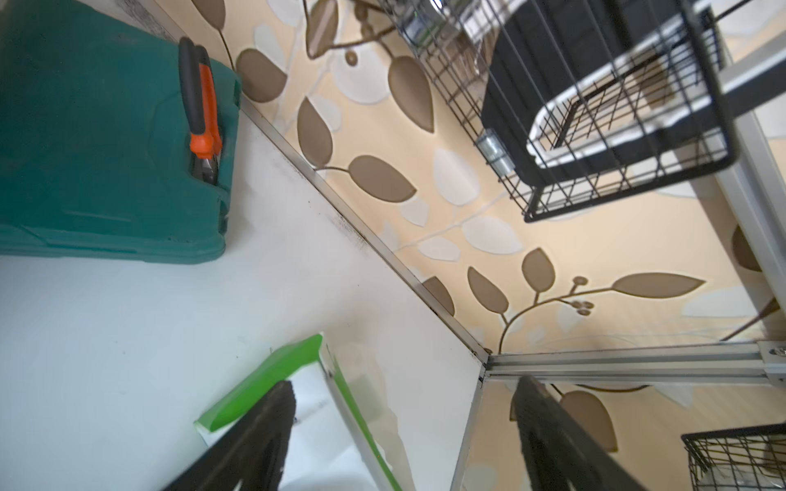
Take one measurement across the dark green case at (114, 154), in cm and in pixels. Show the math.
Physical size ≈ 25.0 cm
Opposite edges: (109, 257), (121, 22)
Size in the image = √((121 − 109)² + (257 − 22)²) = 235 px
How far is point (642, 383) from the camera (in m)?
0.377
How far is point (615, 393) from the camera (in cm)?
39.2
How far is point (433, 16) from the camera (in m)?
0.132
